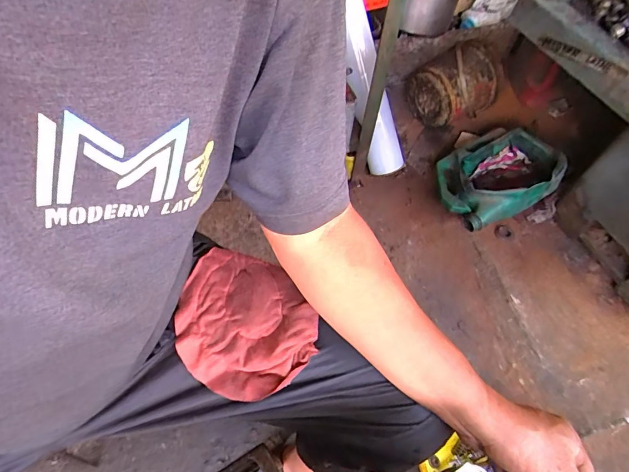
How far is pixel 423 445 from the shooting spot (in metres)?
0.35

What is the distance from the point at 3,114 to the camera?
170 mm

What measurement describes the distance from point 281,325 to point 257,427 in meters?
0.48

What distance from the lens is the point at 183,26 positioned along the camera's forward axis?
202mm

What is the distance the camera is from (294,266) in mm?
363

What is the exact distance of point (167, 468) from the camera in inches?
28.18

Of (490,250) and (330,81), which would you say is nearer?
(330,81)

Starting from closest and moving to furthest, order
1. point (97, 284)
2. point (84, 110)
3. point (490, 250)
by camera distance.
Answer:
point (84, 110) < point (97, 284) < point (490, 250)

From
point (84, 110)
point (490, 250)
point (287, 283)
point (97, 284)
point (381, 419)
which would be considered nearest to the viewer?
point (84, 110)

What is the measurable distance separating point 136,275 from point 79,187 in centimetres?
9.7

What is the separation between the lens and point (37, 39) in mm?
156

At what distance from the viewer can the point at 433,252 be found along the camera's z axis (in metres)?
1.00

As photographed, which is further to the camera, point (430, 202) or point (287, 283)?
point (430, 202)

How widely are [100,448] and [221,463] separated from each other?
0.746ft

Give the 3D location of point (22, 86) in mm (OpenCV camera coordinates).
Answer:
(-122, -63, 162)

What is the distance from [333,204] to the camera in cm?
33.7

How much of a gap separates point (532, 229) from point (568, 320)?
0.811 feet

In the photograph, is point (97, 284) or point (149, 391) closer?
point (97, 284)

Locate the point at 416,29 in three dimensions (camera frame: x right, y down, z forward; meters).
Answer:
(0.291, -0.589, 1.104)

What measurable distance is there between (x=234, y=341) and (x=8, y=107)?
26.9 cm

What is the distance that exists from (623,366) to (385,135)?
29.51 inches

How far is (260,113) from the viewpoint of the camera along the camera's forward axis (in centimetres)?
27.0

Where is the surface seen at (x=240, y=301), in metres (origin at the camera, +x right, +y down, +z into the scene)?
(-0.074, 0.065, 0.390)
